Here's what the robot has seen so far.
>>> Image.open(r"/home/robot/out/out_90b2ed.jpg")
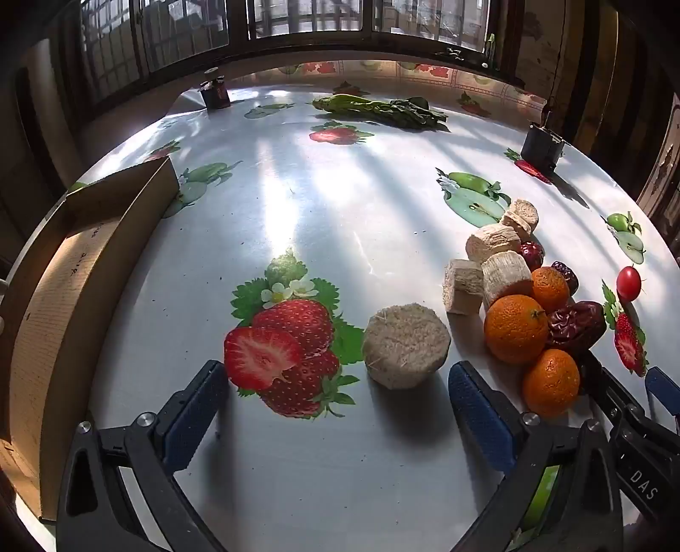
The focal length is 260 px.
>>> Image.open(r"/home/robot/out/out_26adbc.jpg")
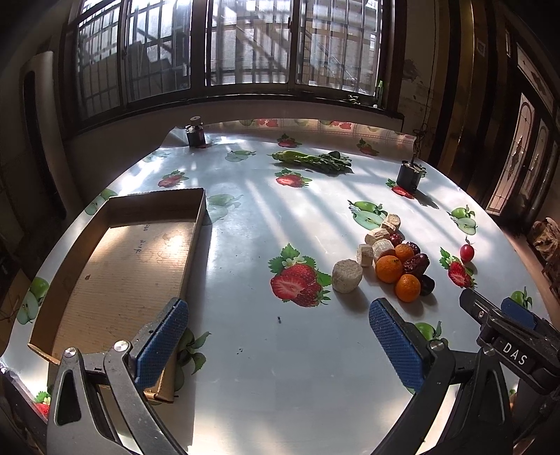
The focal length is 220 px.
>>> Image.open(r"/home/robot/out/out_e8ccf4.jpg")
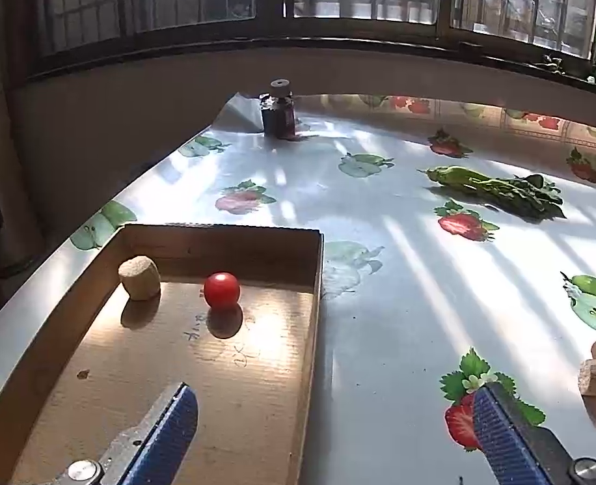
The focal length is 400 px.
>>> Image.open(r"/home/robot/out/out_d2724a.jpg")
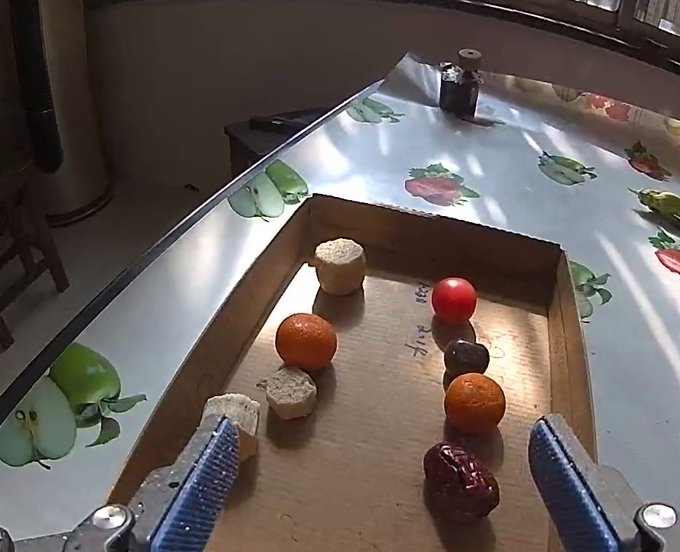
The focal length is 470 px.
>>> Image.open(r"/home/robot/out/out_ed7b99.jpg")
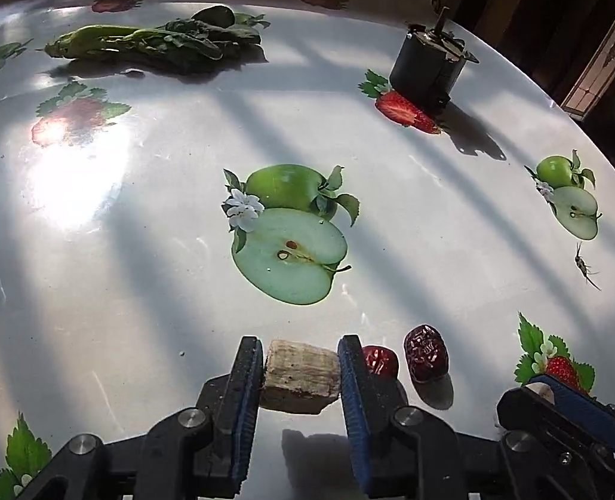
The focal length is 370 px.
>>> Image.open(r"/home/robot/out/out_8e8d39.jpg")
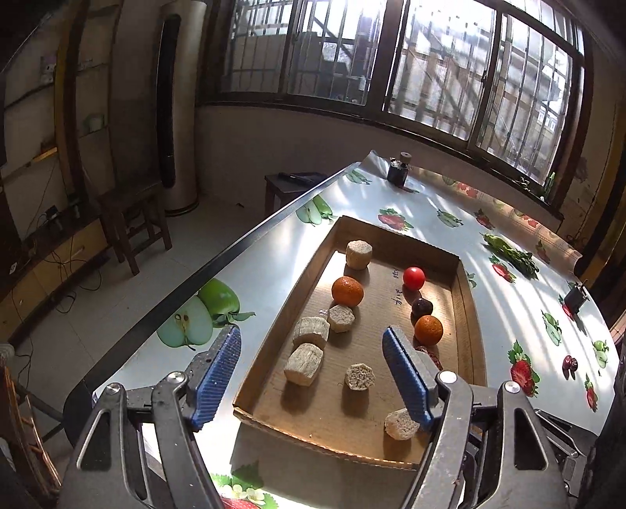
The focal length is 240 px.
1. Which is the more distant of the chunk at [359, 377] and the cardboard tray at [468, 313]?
Between the chunk at [359, 377] and the cardboard tray at [468, 313], the one lying at greater depth is the cardboard tray.
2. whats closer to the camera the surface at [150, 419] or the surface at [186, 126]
Comparing how far the surface at [150, 419] and the surface at [186, 126] are from the camera, the nearer is the surface at [150, 419].
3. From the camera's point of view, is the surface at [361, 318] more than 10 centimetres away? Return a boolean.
True
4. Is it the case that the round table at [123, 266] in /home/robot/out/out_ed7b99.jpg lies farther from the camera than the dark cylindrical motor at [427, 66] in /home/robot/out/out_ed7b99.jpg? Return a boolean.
False
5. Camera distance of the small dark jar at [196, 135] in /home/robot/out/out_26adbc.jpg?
From the lens, the small dark jar at [196, 135] in /home/robot/out/out_26adbc.jpg is about 58.3 centimetres away.
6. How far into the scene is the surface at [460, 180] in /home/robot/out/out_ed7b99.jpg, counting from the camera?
The surface at [460, 180] in /home/robot/out/out_ed7b99.jpg lies at roughly 24.8 centimetres from the camera.
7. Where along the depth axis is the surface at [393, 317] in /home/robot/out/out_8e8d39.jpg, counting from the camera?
Measured from the camera, the surface at [393, 317] in /home/robot/out/out_8e8d39.jpg is 25.7 centimetres away.
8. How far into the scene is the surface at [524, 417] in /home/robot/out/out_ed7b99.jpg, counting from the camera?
The surface at [524, 417] in /home/robot/out/out_ed7b99.jpg has a depth from the camera of 11.5 centimetres.
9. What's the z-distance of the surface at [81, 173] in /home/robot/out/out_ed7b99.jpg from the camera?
The picture puts the surface at [81, 173] in /home/robot/out/out_ed7b99.jpg at a depth of 18.1 centimetres.
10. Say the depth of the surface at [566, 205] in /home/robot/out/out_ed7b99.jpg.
The distance from the camera to the surface at [566, 205] in /home/robot/out/out_ed7b99.jpg is 26.6 centimetres.
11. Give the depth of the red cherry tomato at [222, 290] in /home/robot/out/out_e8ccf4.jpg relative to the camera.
Seen from the camera, the red cherry tomato at [222, 290] in /home/robot/out/out_e8ccf4.jpg lies at a depth of 30.4 centimetres.
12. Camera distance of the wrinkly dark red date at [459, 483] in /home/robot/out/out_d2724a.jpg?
The estimated depth of the wrinkly dark red date at [459, 483] in /home/robot/out/out_d2724a.jpg from the camera is 19.1 centimetres.
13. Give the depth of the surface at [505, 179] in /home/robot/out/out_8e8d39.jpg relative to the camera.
The surface at [505, 179] in /home/robot/out/out_8e8d39.jpg sits 94.8 centimetres from the camera.
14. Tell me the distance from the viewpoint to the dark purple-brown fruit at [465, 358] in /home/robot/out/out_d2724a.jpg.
From where the picture was taken, the dark purple-brown fruit at [465, 358] in /home/robot/out/out_d2724a.jpg is about 25.6 centimetres away.
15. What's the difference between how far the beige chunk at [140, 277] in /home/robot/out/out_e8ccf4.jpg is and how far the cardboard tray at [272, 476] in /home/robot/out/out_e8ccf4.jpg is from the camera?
From the viewpoint, the beige chunk at [140, 277] in /home/robot/out/out_e8ccf4.jpg is farther than the cardboard tray at [272, 476] in /home/robot/out/out_e8ccf4.jpg by approximately 11.7 centimetres.
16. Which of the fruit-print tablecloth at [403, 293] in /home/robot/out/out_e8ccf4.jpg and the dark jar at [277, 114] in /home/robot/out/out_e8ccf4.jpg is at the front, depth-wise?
Comparing the fruit-print tablecloth at [403, 293] in /home/robot/out/out_e8ccf4.jpg and the dark jar at [277, 114] in /home/robot/out/out_e8ccf4.jpg, the smaller distance from the camera belongs to the fruit-print tablecloth.
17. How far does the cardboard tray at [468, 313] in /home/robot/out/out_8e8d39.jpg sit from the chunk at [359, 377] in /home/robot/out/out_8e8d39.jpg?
A string stretched from the chunk at [359, 377] in /home/robot/out/out_8e8d39.jpg to the cardboard tray at [468, 313] in /home/robot/out/out_8e8d39.jpg would measure 17.1 centimetres.
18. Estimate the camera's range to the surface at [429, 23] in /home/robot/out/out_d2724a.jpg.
Measured from the camera, the surface at [429, 23] in /home/robot/out/out_d2724a.jpg is 116.8 centimetres away.
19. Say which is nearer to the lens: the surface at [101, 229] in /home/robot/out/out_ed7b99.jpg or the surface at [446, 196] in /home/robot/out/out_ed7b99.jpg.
Between the surface at [101, 229] in /home/robot/out/out_ed7b99.jpg and the surface at [446, 196] in /home/robot/out/out_ed7b99.jpg, the lens is nearest to the surface at [101, 229] in /home/robot/out/out_ed7b99.jpg.
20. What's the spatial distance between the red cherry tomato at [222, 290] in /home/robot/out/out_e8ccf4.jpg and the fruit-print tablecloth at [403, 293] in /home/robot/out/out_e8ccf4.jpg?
The actual distance between the red cherry tomato at [222, 290] in /home/robot/out/out_e8ccf4.jpg and the fruit-print tablecloth at [403, 293] in /home/robot/out/out_e8ccf4.jpg is close to 15.1 centimetres.
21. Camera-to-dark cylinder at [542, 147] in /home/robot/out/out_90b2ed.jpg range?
In camera coordinates, the dark cylinder at [542, 147] in /home/robot/out/out_90b2ed.jpg has a depth of 23.2 centimetres.
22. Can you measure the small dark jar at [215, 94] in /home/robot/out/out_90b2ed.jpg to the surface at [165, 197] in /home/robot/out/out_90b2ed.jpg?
Taking depth into account, the small dark jar at [215, 94] in /home/robot/out/out_90b2ed.jpg and the surface at [165, 197] in /home/robot/out/out_90b2ed.jpg are 41.1 centimetres apart.
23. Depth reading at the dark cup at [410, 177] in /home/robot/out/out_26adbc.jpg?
The distance from the camera to the dark cup at [410, 177] in /home/robot/out/out_26adbc.jpg comes out to 42.1 centimetres.
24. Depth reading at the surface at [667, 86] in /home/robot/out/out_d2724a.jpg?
Looking through the camera, the surface at [667, 86] in /home/robot/out/out_d2724a.jpg is about 98.2 centimetres away.
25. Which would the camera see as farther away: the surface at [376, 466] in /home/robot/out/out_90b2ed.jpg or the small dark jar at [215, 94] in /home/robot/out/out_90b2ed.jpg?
Between the surface at [376, 466] in /home/robot/out/out_90b2ed.jpg and the small dark jar at [215, 94] in /home/robot/out/out_90b2ed.jpg, the greater distance from the camera belongs to the small dark jar at [215, 94] in /home/robot/out/out_90b2ed.jpg.
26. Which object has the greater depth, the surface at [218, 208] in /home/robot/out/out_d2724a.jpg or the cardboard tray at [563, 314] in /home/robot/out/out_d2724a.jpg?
Out of the surface at [218, 208] in /home/robot/out/out_d2724a.jpg and the cardboard tray at [563, 314] in /home/robot/out/out_d2724a.jpg, the one further from the camera is the surface at [218, 208] in /home/robot/out/out_d2724a.jpg.
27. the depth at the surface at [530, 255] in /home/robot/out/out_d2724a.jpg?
The depth of the surface at [530, 255] in /home/robot/out/out_d2724a.jpg is 32.9 centimetres.
